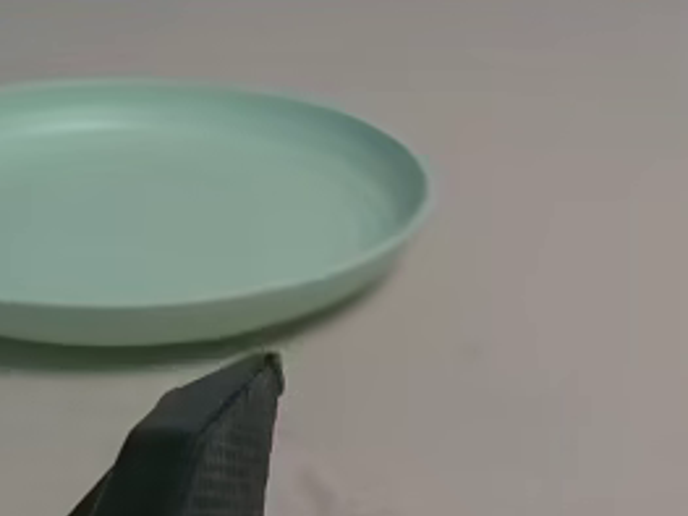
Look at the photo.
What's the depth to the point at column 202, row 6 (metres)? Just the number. 0.574
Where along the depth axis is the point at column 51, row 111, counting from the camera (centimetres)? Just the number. 40.1
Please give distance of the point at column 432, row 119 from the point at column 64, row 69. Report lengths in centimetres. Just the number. 16.1
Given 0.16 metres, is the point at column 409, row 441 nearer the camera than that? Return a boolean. False
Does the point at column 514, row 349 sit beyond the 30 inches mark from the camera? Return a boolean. False
